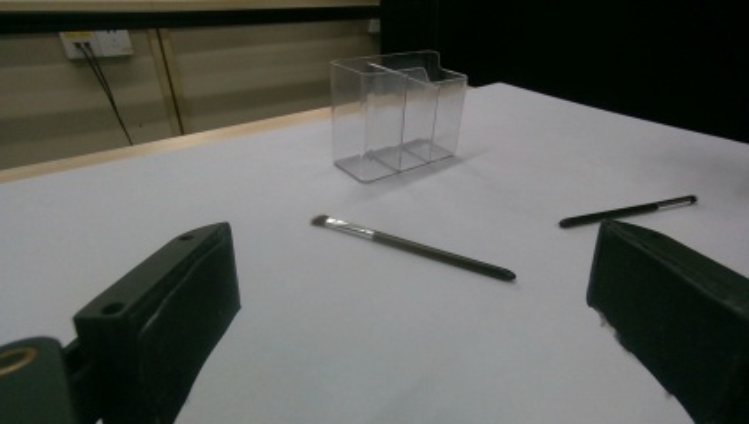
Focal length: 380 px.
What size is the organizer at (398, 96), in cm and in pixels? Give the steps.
True span ≈ 13.1 cm
Edge pixels: (333, 118), (460, 114)
Span in the image = √((460 - 333)² + (118 - 114)²) = 127 px
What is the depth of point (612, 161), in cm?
42.7
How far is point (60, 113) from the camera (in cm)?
115.7
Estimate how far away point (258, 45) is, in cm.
147.3
